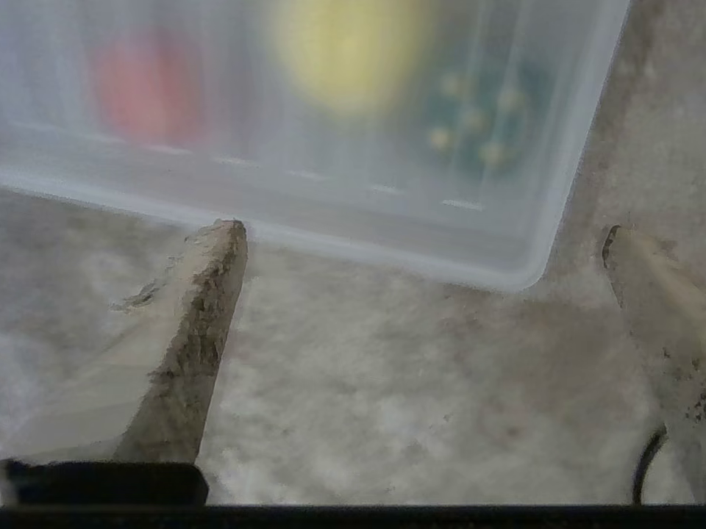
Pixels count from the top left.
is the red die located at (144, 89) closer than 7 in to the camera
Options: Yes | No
No
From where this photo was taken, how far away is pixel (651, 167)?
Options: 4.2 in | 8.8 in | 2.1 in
8.8 in
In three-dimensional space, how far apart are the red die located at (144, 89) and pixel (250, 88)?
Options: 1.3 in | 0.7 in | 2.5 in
2.5 in
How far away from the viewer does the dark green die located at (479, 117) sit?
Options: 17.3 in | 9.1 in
9.1 in
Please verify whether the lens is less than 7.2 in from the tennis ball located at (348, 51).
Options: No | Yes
No
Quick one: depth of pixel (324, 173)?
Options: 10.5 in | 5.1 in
10.5 in
